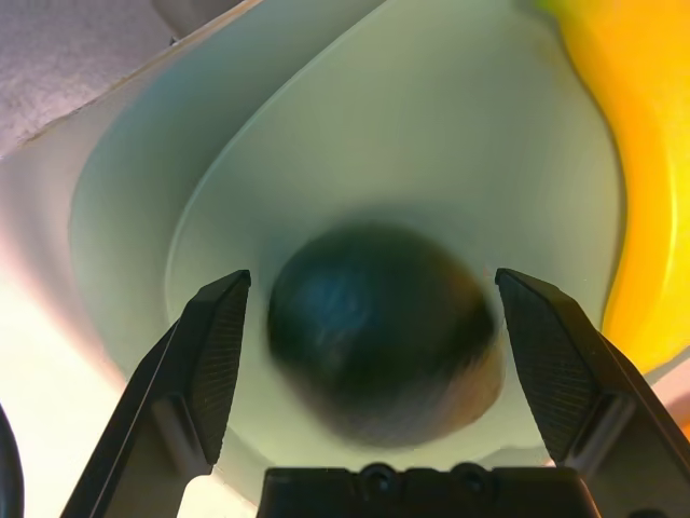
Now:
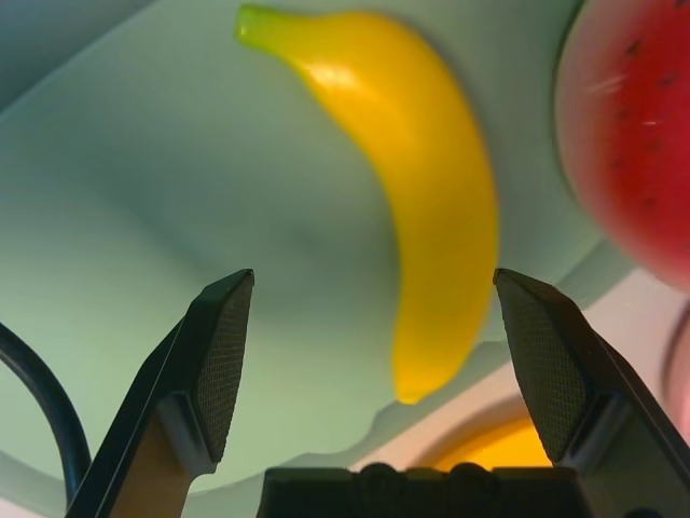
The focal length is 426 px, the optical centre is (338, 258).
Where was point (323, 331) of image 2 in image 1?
hidden
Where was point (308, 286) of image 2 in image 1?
[526, 253]
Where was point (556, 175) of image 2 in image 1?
out of view
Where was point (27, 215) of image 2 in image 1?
[280, 169]
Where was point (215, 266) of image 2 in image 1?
[442, 228]
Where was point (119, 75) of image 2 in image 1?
[384, 28]
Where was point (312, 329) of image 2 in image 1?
hidden
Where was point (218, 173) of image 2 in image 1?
[458, 129]
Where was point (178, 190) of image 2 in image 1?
[419, 146]
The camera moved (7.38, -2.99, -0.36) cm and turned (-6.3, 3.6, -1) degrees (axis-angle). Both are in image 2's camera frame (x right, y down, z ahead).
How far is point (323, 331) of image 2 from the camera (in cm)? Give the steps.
Same point in image 1: hidden, so can't triangulate
Depth ≈ 17.8 cm
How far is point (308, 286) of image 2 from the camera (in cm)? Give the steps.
Same point in image 1: (526, 253)
Lens distortion: small
Without the rotation = (526, 253) rotated by (6.3, -3.6, 1) degrees = (496, 210)
Shift in x = 496 - 308 = 188 px
Pixels from centre = 496 - 338 = 158 px
Depth = (focal length · move right - pixels from centre · move ahead) / shift = (426 · 7.38 - 158 · (-0.36)) / 188 = (3143.88 - (-56.88)) / 188 = 3200.76 / 188 = 17.0 cm
